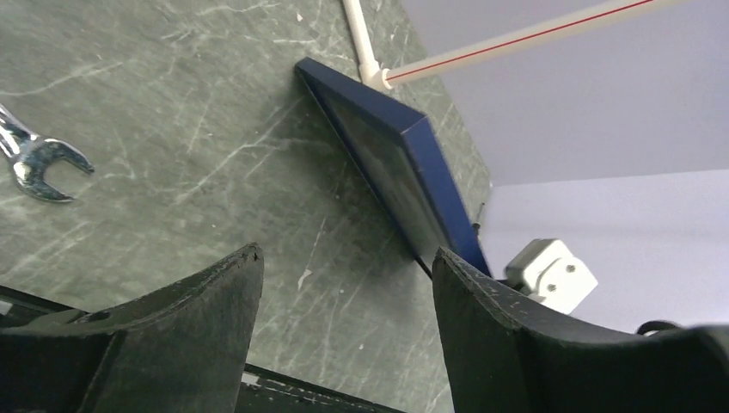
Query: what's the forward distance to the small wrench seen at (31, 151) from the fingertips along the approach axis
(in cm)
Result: 12.6 centimetres
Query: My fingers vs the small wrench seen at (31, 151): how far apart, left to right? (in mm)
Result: 247 millimetres to the left
